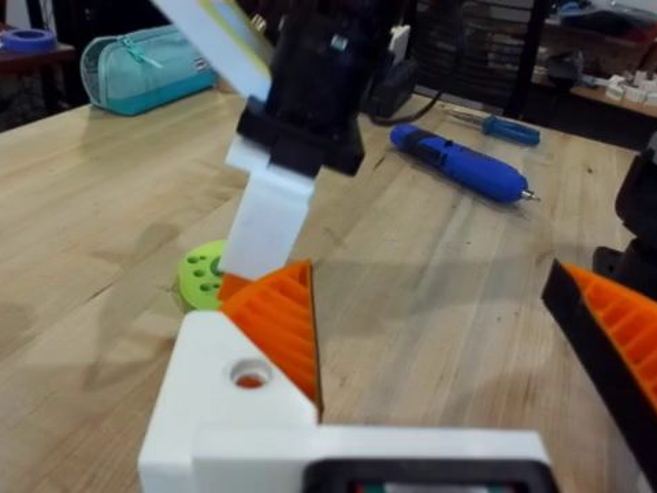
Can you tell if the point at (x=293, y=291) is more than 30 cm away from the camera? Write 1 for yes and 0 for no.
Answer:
0
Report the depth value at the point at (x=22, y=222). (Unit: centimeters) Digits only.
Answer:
46.4
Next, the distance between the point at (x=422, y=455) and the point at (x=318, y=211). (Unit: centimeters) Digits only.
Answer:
47.4
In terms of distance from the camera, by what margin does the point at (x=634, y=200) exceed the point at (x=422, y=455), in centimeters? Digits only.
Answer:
30.8
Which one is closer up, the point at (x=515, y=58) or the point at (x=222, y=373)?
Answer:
point at (x=222, y=373)
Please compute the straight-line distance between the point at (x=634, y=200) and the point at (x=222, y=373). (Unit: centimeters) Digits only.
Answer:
39.0
